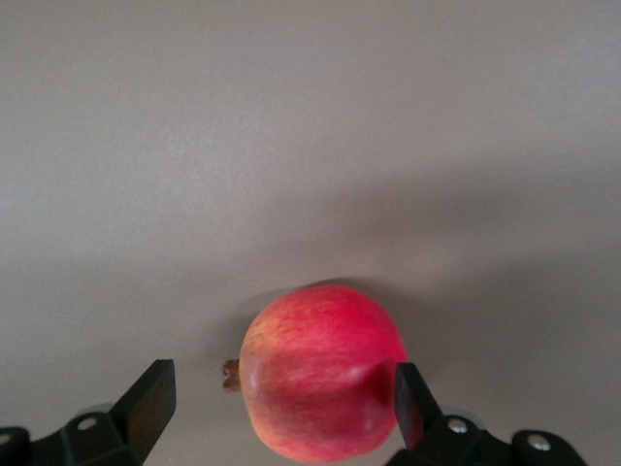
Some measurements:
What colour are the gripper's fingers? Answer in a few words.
Black
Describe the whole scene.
A pomegranate lies on its side on a plain, pale grey surface, with its crown pointing left. Two black gripper fingers reach in from the bottom corners, and the right one is up against the fruit. Soft shadows fall across the surface.
What's the z-distance of the spot at <536, 389> from the camera?
8.0 in.
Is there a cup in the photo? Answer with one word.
No
Let me know the depth of the red fruit near <320, 383>.
5.8 in.
Determine the distance from the red fruit near <320, 383> to the spot at <461, 400>.
4.1 in.
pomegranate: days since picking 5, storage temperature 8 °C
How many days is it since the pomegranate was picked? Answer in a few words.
5 days
